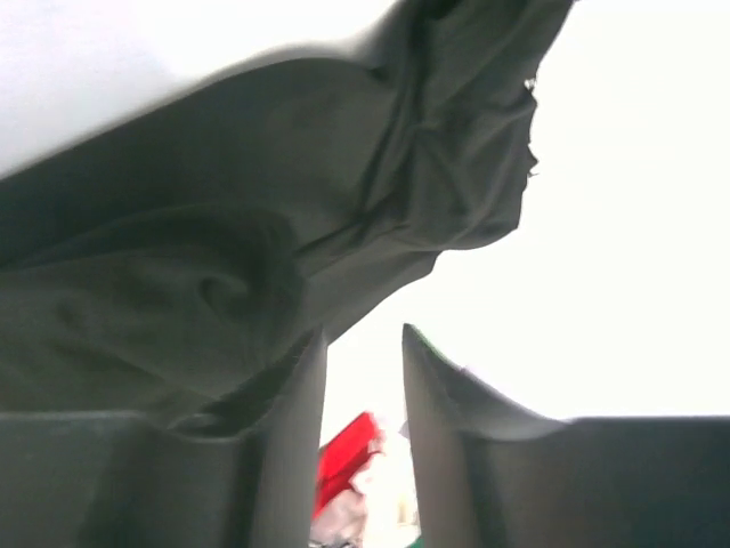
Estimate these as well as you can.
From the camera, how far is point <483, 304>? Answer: Approx. 67.1 cm.
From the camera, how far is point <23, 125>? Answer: Approx. 12.4 cm.
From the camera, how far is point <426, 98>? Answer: Approx. 23.2 cm.
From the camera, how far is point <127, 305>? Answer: Approx. 17.3 cm.
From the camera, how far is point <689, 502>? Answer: Approx. 3.0 cm.
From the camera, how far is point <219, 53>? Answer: Approx. 15.3 cm.
